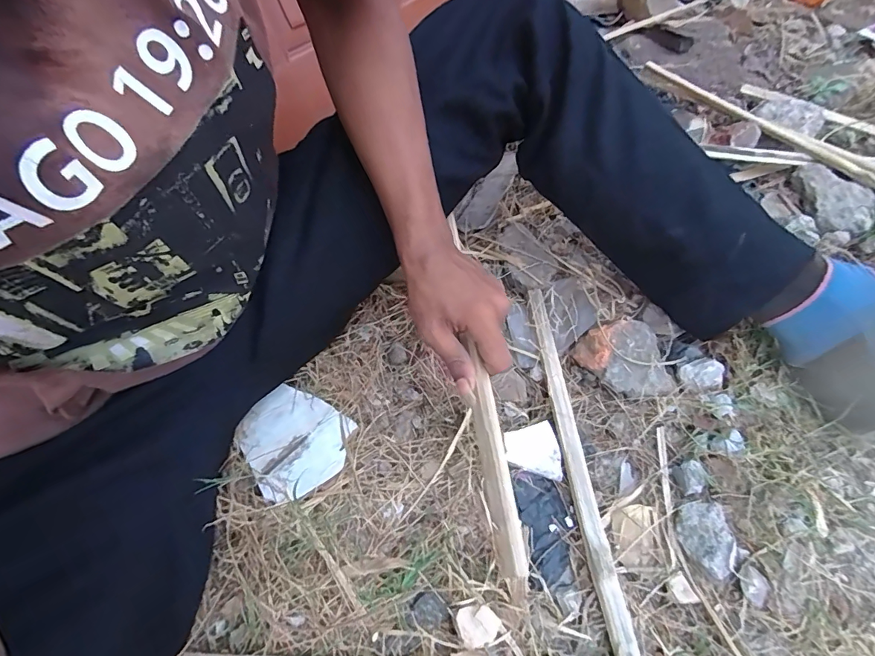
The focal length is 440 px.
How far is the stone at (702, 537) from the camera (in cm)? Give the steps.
Edges: (690, 501), (724, 581)
Real span: about 7.0 cm
Span in pixels = sqrt((724 - 690)^2 + (581 - 501)^2) = 87 px
Distance = focal length * real span / span in pixels = 440 * 7.0 / 87 = 35.4 cm
